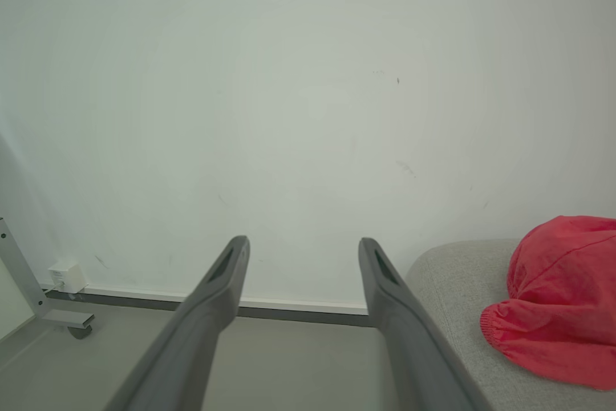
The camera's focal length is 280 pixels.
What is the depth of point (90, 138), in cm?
67.3
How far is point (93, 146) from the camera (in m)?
0.68
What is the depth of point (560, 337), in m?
0.22
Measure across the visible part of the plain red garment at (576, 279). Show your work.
Real size ≈ 14.2 cm
Edges: (576, 217), (576, 383)
Size in the image = 383 - 217 = 166 px
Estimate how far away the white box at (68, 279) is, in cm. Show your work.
Real size ≈ 10.4 cm
Edges: (62, 262), (73, 292)
Size in the image = sqrt((73 - 62)^2 + (292 - 262)^2) = 32 px
Distance from the camera = focal length * real size / size in the image = 280 * 10.4 / 32 = 91.0 cm
